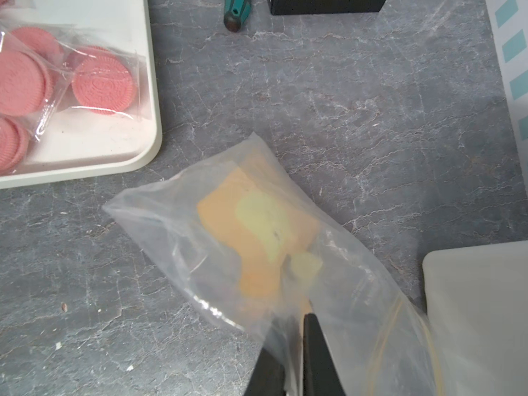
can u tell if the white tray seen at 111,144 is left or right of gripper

Left.

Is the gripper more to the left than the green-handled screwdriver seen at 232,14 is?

No.

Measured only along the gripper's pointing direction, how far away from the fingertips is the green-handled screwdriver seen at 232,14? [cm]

23 cm.

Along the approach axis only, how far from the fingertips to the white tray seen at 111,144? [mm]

143 mm.

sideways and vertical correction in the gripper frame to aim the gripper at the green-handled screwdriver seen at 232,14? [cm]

6 cm to the left, then 14 cm up.

